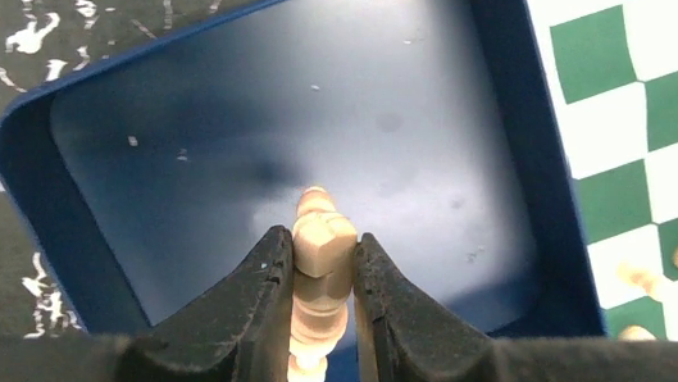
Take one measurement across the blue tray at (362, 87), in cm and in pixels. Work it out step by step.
True span ≈ 18.6 cm
Edges: (43, 248), (555, 125)
Apparent span = √((555 − 43)² + (248 − 125)²) = 527 px
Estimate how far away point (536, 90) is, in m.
0.195
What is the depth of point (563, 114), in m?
0.251
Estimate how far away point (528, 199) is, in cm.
25.2
